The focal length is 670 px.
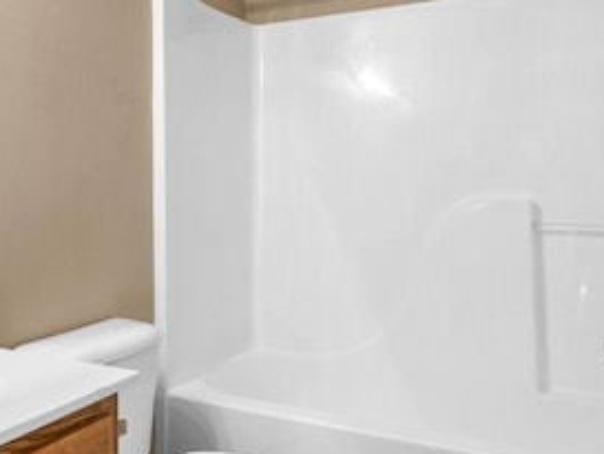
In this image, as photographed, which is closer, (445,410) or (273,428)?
(273,428)

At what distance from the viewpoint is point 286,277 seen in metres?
2.84

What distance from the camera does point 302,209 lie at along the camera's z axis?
2.81 m

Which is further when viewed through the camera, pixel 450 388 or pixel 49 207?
pixel 450 388

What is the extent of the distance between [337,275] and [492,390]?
673mm

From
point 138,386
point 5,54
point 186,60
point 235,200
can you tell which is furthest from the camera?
point 235,200

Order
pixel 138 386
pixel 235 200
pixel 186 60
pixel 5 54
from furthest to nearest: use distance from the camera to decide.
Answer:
pixel 235 200 → pixel 186 60 → pixel 138 386 → pixel 5 54

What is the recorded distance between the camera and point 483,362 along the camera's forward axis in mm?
2598

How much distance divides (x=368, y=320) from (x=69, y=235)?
1.35 meters

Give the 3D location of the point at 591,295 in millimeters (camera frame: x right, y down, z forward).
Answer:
(951, 224, 2527)

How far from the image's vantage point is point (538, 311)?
2565 millimetres

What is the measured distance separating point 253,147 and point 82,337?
1376 millimetres

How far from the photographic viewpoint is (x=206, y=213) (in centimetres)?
249

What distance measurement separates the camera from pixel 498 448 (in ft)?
6.41

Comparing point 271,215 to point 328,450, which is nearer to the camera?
point 328,450

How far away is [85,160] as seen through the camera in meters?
1.81

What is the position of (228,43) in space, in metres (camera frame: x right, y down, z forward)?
(-0.30, -0.74, 2.63)

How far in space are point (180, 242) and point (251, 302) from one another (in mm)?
657

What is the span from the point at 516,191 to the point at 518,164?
95mm

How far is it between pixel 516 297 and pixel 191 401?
122cm

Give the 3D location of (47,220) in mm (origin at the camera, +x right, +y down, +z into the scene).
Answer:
(-668, -16, 1664)

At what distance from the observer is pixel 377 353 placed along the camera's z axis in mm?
2716

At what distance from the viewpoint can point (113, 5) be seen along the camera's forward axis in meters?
1.92
